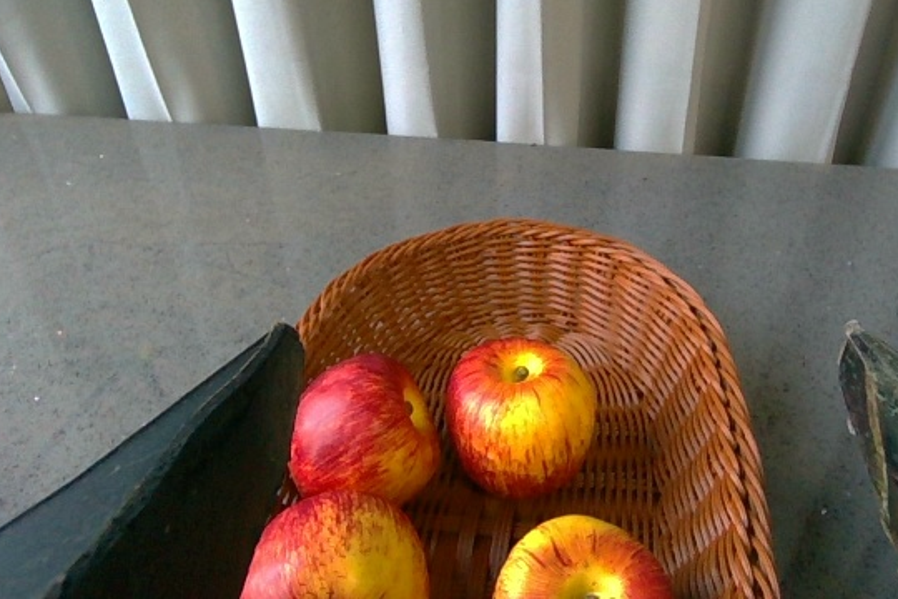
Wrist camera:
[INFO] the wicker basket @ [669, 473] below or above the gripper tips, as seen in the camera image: Below.
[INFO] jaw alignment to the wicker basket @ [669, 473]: 2.8 in right, 8.0 in down.
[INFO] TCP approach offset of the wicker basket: 5.4 in.
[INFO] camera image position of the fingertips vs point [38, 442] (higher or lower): Higher.
